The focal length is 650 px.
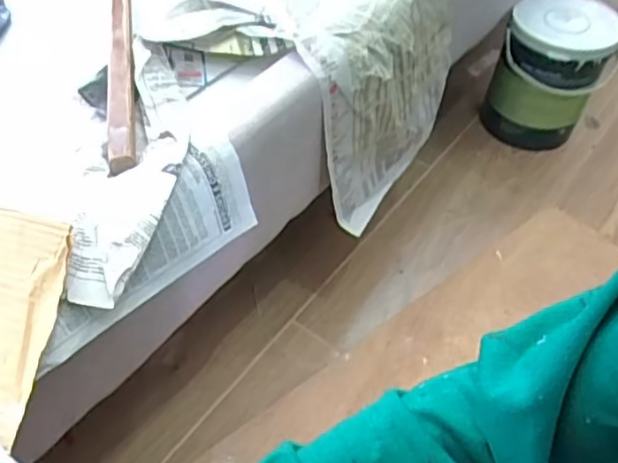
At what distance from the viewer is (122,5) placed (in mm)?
697

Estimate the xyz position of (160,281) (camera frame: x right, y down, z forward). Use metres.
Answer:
(-0.124, 0.042, 0.531)

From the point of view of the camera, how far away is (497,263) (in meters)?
0.984

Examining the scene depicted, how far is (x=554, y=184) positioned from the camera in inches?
42.80

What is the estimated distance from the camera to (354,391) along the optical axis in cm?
84.4

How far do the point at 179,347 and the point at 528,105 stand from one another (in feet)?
2.216

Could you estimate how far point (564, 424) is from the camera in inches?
12.14

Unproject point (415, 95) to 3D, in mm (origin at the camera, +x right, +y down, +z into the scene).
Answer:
(126, -162, 788)

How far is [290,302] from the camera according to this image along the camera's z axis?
93.2 centimetres

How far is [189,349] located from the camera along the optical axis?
0.861 m

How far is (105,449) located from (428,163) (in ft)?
2.185

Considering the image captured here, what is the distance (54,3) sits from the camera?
36.80 inches

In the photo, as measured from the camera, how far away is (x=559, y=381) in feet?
1.007

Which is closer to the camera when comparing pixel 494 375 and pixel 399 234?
pixel 494 375

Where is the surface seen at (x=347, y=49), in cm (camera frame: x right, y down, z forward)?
(3.7, -18.4, 66.2)

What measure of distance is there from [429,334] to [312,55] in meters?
0.439

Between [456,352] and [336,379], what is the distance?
172 mm

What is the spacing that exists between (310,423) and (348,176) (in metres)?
0.315

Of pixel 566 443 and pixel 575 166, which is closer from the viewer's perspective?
pixel 566 443

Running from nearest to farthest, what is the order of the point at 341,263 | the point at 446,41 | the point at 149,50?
the point at 149,50 < the point at 446,41 < the point at 341,263

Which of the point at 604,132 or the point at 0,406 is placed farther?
the point at 604,132

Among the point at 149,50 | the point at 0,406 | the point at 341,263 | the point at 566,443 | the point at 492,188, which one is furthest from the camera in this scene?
the point at 492,188

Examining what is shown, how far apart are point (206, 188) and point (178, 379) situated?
14.66 inches
